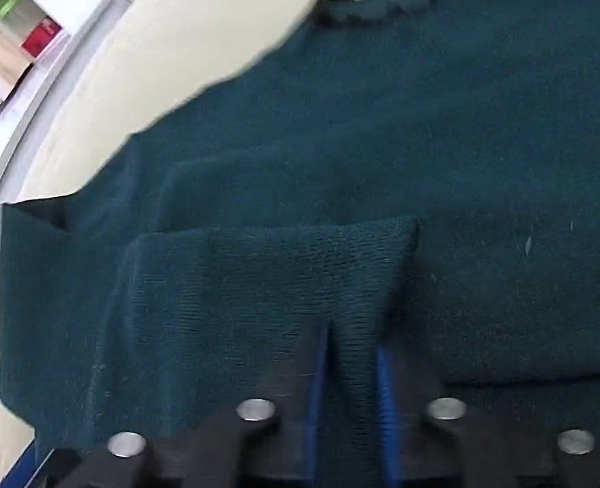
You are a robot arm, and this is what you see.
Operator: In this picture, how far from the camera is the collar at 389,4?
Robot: 20.7 cm
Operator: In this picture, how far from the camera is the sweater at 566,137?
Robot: 12.3 cm
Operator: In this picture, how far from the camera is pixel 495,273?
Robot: 11.6 cm
